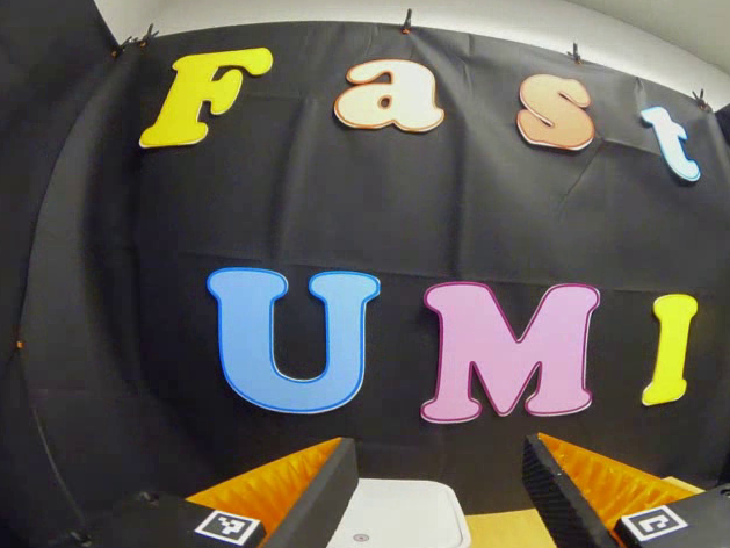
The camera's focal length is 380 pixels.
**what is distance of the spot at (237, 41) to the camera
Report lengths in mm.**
Roughly 739 mm.

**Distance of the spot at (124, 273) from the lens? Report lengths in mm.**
The depth is 702 mm.

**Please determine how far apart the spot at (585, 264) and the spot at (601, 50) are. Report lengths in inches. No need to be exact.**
Estimated: 43 in.

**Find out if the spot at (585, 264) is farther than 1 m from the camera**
no

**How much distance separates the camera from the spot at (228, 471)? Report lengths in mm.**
Depth: 693 mm.

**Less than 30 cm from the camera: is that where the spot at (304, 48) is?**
no

